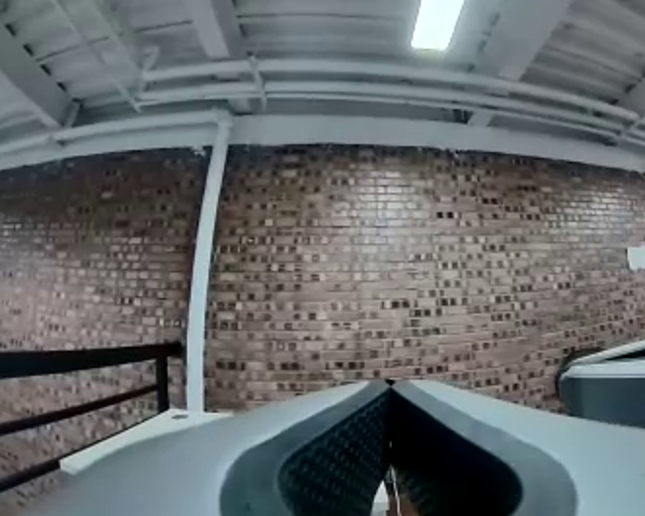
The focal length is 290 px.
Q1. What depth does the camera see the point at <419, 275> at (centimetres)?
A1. 181.3

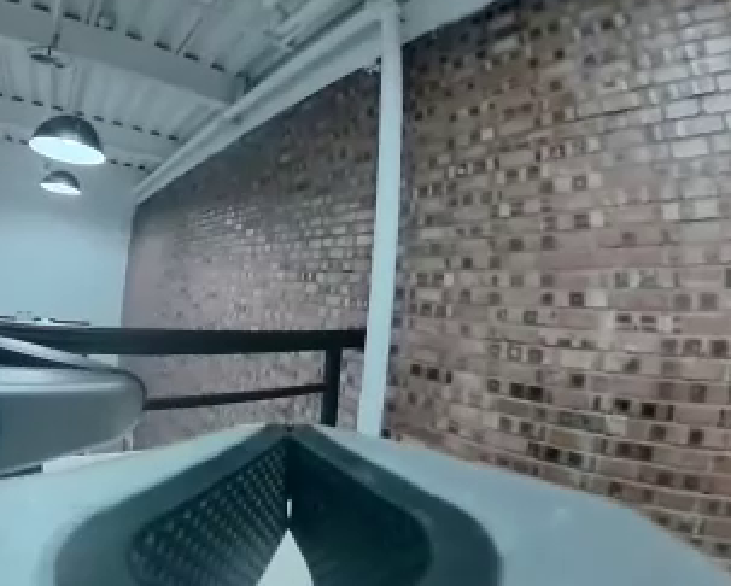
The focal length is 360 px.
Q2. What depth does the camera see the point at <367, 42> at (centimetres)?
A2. 170.8

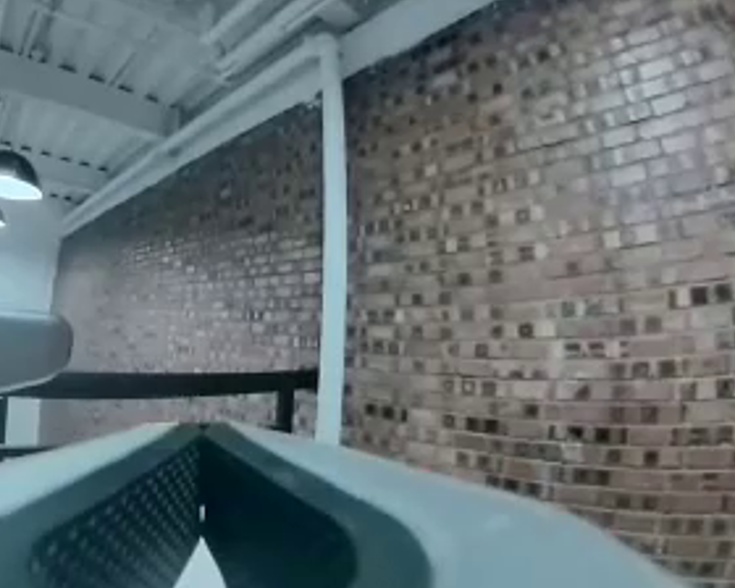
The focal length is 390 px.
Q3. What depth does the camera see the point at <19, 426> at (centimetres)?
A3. 414.8

